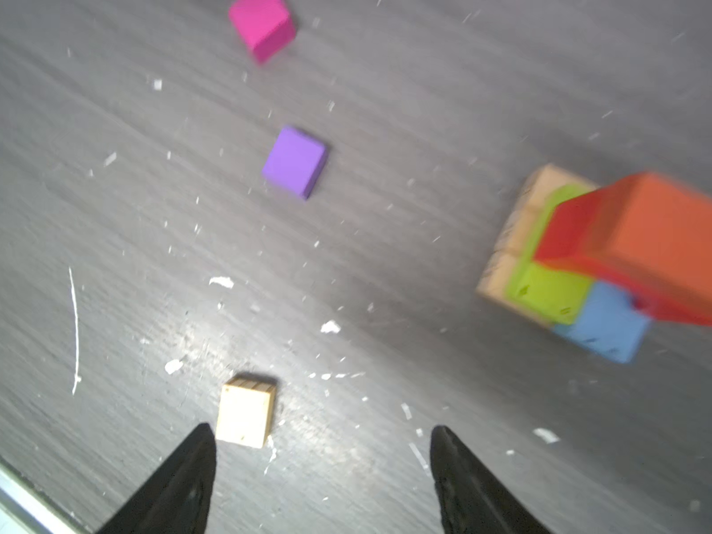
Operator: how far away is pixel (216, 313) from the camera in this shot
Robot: The depth is 186 mm.
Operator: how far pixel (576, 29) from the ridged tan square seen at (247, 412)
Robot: Close to 285 mm.
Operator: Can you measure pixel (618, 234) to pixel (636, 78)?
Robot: Roughly 135 mm.
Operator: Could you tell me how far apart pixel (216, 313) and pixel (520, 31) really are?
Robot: The distance is about 247 mm.
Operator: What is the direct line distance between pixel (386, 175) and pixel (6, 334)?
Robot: 282 mm
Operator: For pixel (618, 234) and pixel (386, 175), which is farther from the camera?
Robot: Pixel (386, 175), I'd say.
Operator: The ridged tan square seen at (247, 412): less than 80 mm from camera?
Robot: no
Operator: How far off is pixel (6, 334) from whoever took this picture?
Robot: Roughly 188 mm from the viewpoint.
